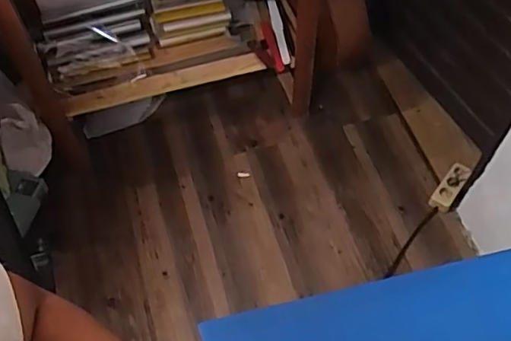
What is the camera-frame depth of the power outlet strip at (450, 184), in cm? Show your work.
Opposite edges: (463, 164), (436, 207)
Physical size across the line of sight ≈ 14.9 cm
Size in the image = √((463 − 436)² + (207 − 164)²) = 51 px
Focal length ≈ 570 px
Depth = focal length × physical size / size in the image = 570 × 14.9 / 51 = 166.5 cm
